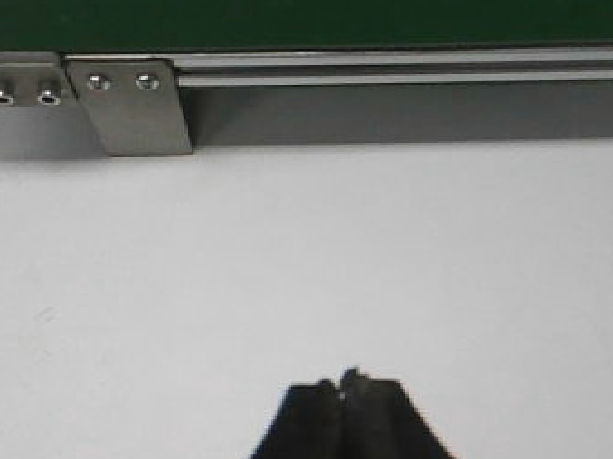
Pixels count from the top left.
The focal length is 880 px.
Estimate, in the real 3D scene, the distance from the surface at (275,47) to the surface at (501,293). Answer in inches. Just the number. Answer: 5.0
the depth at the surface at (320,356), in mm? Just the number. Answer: 325
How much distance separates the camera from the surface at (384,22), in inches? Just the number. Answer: 11.6
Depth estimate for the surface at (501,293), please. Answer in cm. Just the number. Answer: 33.3
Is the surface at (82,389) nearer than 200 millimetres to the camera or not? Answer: No.
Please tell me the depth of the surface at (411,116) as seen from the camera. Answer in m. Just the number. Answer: 0.359
